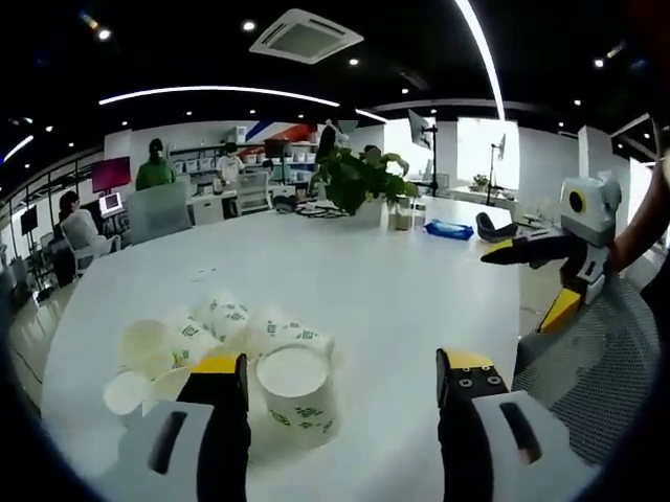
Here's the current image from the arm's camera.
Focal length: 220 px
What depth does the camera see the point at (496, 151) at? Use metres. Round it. About 2.18 m.
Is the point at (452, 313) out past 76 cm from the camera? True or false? False.
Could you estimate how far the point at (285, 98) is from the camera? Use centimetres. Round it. About 432 cm.
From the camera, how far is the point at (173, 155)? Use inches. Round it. About 131 in.
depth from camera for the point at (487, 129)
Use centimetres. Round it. About 386 cm.
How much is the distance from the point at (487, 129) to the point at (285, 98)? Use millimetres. About 4937 mm.
